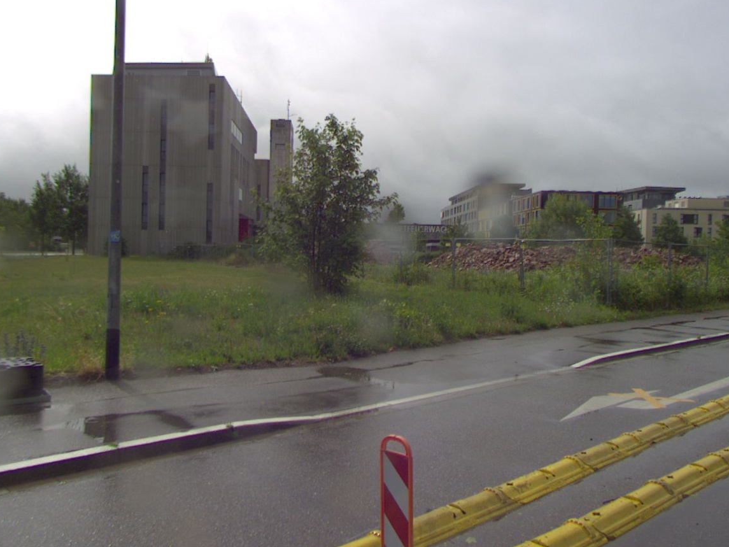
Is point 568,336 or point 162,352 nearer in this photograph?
point 162,352

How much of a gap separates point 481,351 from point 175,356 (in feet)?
16.2

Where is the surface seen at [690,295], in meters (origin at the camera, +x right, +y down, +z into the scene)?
(9.97, 0.65, 20.64)

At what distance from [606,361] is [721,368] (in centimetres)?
147

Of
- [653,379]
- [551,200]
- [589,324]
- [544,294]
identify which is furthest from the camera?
[551,200]

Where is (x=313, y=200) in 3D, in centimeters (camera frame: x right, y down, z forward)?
(-151, -205, 1839)

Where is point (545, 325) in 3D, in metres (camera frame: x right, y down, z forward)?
(3.70, 1.02, 13.60)

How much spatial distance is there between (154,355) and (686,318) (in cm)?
1404

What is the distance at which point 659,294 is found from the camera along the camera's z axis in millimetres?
18928

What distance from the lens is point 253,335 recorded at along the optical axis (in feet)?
32.5

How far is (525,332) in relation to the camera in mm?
12706

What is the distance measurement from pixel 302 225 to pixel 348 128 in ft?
10.3

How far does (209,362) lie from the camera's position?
786 centimetres

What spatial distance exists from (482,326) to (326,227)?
840 cm

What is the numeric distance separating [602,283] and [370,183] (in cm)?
678

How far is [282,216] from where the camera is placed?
1878 cm

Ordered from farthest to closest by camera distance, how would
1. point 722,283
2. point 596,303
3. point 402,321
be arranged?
point 722,283, point 596,303, point 402,321

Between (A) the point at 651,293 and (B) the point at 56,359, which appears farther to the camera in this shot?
(A) the point at 651,293

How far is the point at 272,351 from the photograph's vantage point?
28.1ft

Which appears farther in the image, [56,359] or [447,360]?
[447,360]

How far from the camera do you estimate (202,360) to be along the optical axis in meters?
7.73

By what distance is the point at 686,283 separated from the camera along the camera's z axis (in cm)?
2026

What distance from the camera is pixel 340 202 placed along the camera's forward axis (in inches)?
832
